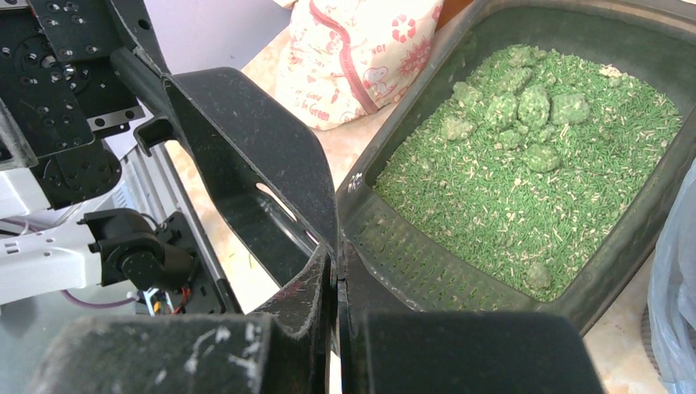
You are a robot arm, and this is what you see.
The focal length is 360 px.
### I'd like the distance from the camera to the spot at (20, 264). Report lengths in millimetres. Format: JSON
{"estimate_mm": 343}

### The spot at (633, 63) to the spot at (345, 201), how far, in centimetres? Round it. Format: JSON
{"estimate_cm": 33}

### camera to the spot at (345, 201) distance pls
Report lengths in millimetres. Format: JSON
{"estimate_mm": 372}

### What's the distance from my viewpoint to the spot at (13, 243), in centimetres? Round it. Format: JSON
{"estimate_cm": 36}

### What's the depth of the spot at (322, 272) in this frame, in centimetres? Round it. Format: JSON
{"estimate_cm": 11}

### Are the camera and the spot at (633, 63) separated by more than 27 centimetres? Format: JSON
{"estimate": true}

